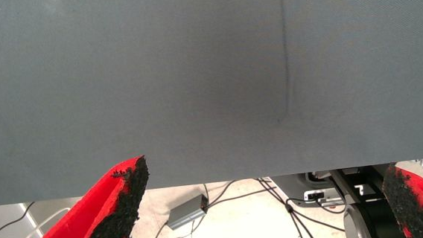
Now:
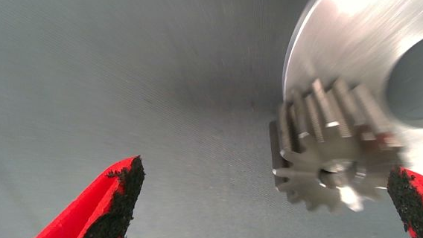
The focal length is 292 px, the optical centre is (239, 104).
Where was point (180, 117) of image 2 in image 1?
out of view
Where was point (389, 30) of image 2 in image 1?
out of view
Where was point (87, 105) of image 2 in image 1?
out of view
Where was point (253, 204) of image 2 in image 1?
out of view
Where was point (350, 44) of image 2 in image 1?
out of view
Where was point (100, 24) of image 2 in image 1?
out of view
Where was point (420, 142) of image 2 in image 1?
out of view
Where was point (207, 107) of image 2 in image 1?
out of view
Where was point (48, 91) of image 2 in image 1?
out of view
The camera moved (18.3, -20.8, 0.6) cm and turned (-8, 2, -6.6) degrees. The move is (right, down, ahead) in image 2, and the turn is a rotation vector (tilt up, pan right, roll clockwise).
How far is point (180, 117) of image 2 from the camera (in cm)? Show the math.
In image 1: out of view, so can't triangulate
Estimated depth ≈ 14.3 cm
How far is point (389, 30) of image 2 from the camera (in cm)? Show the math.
In image 1: out of view, so can't triangulate
Estimated depth ≈ 11.2 cm
